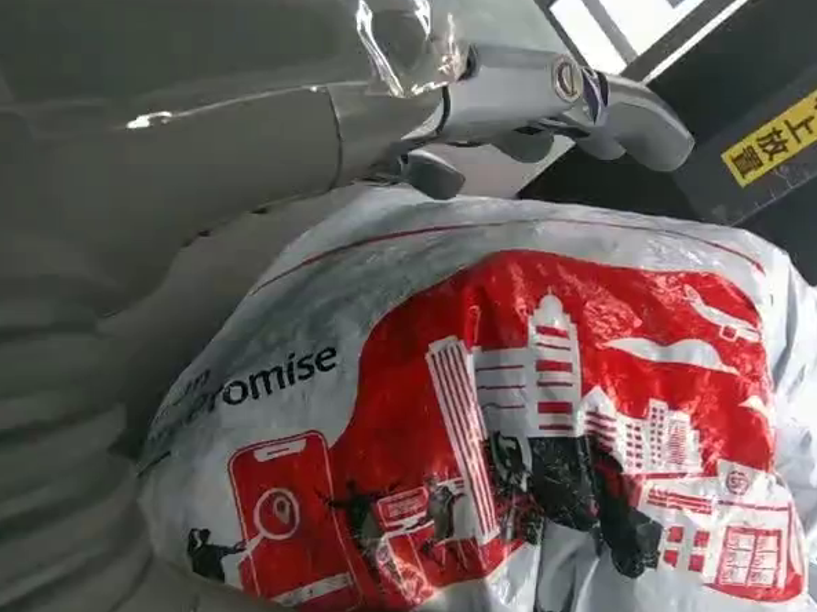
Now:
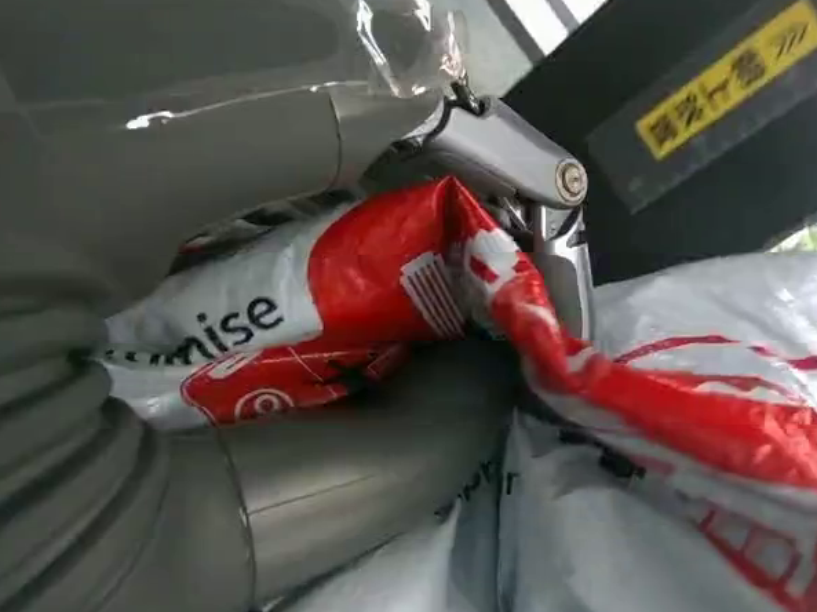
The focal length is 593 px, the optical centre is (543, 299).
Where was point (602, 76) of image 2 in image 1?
[691, 111]
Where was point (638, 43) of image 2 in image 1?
[727, 82]
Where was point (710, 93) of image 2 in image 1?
[794, 127]
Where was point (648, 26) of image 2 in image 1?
[736, 67]
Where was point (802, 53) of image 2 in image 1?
out of view
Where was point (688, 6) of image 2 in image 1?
[775, 49]
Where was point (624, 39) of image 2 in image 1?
[714, 78]
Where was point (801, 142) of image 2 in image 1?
out of view
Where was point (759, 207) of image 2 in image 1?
out of view
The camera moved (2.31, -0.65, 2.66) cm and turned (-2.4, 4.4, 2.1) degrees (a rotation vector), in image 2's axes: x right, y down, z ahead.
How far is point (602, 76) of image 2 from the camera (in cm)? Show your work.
Match in image 1: (691, 111)
Lens distortion: small
Corrected for the turn = (691, 111) rotated by (2.4, -4.4, -2.1) degrees = (638, 82)
Shift in x = 638 - 602 = 36 px
Pixels from centre = 638 - 543 = 95 px
Depth = (focal length * move right - pixels from centre * move ahead) / shift = (593 * 2.31 - 95 * 2.66) / 36 = (1369.83 - 252.7) / 36 = 1117.13 / 36 = 31.0 cm
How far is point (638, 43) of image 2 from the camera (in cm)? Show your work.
Match in image 1: (727, 82)
Lens distortion: small
Corrected for the turn = (727, 82) rotated by (2.4, -4.4, -2.1) degrees = (672, 52)
Shift in x = 672 - 638 = 34 px
Pixels from centre = 672 - 543 = 129 px
Depth = (focal length * move right - pixels from centre * move ahead) / shift = (593 * 2.31 - 129 * 2.66) / 34 = (1369.83 - 343.14) / 34 = 1026.69 / 34 = 30.2 cm
